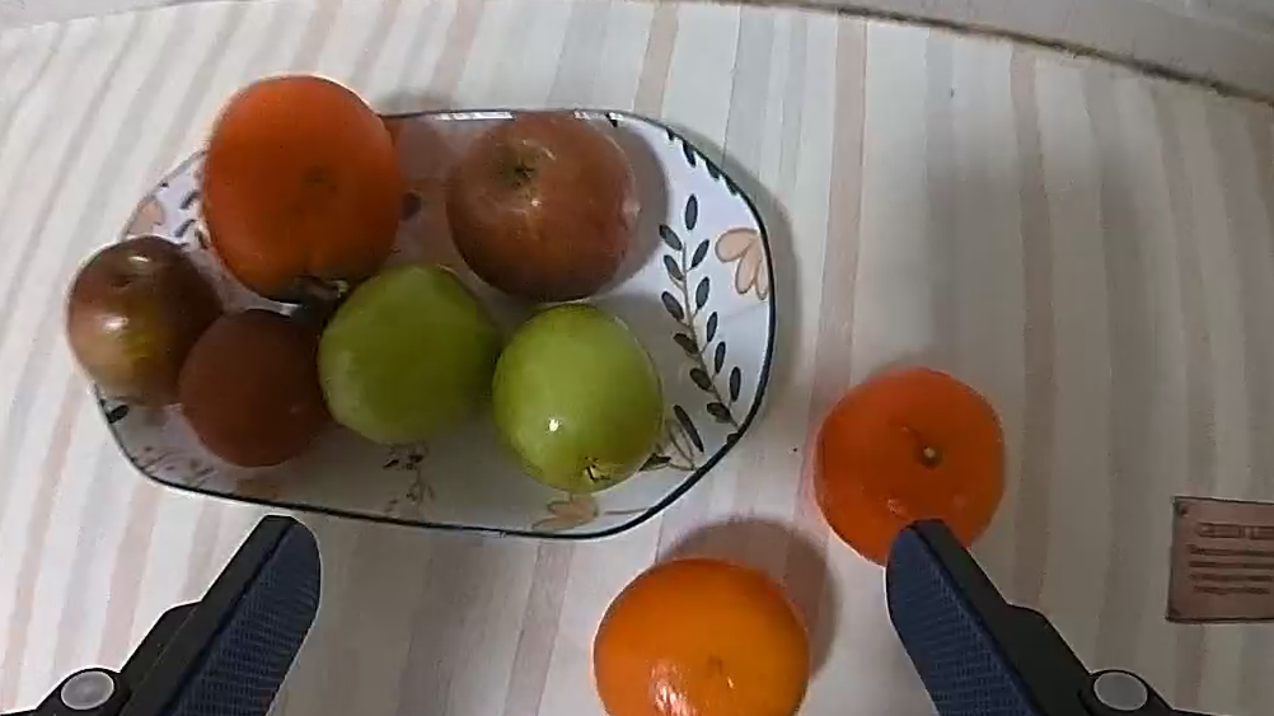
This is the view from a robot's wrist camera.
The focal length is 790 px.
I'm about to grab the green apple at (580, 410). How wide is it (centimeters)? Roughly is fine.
5 cm
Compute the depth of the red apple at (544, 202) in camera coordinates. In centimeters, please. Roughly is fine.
24 cm
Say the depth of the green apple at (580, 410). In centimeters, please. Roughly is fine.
22 cm
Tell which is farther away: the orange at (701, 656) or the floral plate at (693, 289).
the floral plate
